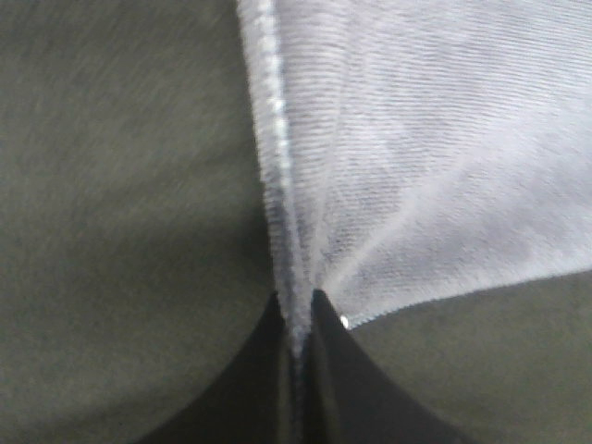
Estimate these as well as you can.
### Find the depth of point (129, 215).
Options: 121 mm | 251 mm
121 mm

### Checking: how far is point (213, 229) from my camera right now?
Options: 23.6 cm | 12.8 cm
12.8 cm

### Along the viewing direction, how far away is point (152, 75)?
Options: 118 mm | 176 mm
118 mm

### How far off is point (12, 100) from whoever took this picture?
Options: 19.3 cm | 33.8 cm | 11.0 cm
11.0 cm

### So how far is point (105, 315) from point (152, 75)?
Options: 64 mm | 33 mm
64 mm

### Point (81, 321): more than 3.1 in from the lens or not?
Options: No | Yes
Yes

